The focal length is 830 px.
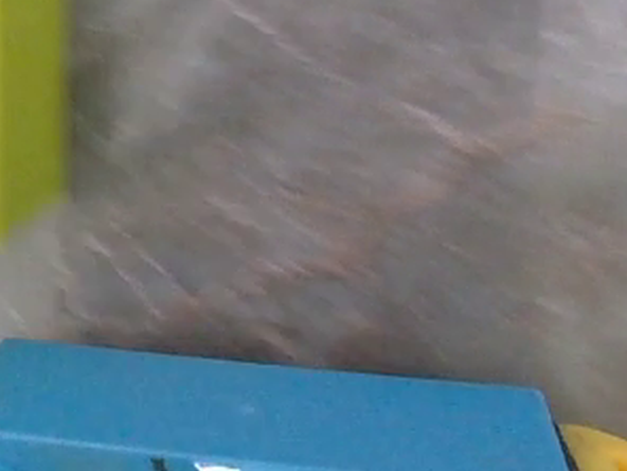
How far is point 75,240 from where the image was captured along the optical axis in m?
0.103

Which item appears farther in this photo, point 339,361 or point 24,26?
point 339,361

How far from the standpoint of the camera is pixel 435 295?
0.328 ft

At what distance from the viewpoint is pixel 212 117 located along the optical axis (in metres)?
0.096

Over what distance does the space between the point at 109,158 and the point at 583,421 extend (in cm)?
6.5

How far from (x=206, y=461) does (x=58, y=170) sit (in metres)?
0.040

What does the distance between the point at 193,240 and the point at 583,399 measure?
0.164 feet

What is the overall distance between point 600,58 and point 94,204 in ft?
0.200

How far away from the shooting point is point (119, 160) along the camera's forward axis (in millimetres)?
99

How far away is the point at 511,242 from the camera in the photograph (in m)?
0.097

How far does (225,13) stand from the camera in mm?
92

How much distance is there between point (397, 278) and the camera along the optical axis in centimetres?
10.0

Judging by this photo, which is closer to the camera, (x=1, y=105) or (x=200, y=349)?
(x=1, y=105)

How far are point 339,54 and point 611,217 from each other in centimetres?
3.5

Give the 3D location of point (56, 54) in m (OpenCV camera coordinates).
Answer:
(-0.030, -0.021, 0.092)

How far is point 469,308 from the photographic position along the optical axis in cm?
10.0

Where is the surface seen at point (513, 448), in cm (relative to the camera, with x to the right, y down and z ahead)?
(1.9, 2.1, 8.4)

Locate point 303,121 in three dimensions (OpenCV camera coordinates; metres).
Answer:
(-0.001, -0.013, 0.095)

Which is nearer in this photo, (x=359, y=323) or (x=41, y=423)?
(x=41, y=423)

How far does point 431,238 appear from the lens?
0.321 ft

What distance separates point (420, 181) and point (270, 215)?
0.018m
